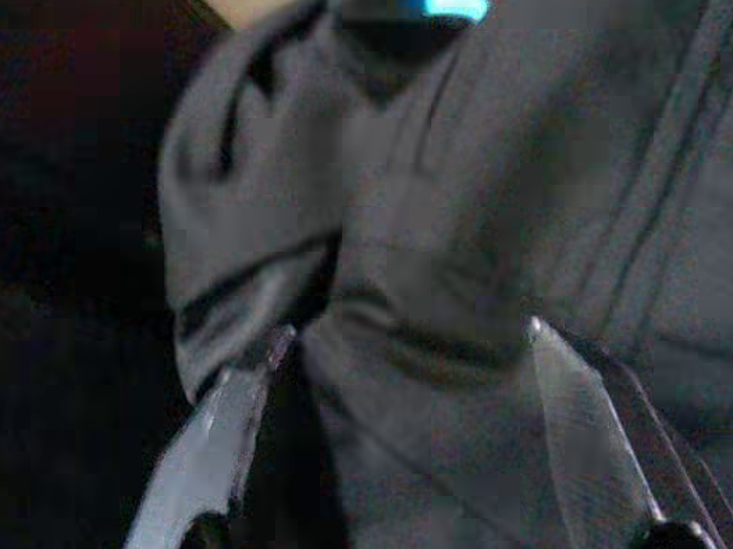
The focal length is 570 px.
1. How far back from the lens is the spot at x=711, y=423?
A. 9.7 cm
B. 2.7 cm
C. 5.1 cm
A
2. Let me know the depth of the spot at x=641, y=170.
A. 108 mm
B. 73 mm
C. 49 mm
A
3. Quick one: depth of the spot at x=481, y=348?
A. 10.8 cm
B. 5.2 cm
A
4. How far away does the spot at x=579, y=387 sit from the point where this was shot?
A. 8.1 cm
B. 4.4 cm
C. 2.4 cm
A
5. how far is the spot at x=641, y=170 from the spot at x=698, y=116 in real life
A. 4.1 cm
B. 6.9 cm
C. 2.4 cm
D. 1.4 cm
D
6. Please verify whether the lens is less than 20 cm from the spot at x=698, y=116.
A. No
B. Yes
B
